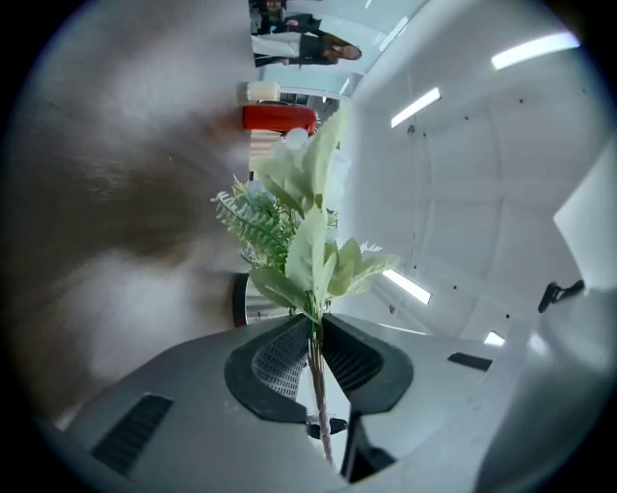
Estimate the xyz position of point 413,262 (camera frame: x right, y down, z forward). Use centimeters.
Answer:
(216.1, 41.2, 275.0)

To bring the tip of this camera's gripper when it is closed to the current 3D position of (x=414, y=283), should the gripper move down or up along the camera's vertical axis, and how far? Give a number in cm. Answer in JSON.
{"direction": "down", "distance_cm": 56.1}

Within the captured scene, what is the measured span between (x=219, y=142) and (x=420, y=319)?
3.610m

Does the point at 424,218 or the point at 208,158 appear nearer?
the point at 208,158

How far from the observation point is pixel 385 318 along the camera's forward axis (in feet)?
10.705

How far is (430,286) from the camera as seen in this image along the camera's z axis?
2.280 meters

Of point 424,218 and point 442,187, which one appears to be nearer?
point 442,187

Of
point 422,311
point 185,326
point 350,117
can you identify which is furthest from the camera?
point 350,117

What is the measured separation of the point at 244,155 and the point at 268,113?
12.0 centimetres

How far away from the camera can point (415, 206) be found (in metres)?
2.708

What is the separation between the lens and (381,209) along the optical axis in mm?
3427

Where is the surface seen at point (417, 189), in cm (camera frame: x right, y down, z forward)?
(223.7, -114.9, 258.9)

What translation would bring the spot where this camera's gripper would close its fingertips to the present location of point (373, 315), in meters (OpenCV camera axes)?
(1.722, 1.990, 3.582)

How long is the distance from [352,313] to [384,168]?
4195 millimetres

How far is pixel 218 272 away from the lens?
198 millimetres

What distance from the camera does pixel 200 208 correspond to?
0.148 metres

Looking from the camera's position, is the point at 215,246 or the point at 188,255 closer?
the point at 188,255

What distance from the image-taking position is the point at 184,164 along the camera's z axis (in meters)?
0.107

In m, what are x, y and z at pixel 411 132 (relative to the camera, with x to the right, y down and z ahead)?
(1.537, -1.730, 1.673)

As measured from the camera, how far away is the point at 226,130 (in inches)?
7.44

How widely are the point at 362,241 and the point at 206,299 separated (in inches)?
149.77

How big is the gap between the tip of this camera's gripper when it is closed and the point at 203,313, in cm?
14.7

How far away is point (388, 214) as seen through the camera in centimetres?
336.5

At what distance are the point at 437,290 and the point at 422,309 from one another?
0.519 metres

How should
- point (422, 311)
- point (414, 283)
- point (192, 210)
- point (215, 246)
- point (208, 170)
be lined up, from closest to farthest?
point (192, 210), point (208, 170), point (215, 246), point (414, 283), point (422, 311)

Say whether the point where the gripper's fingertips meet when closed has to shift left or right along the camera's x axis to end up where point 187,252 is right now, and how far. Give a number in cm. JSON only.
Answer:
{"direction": "left", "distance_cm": 13.7}

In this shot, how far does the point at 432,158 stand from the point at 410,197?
961mm
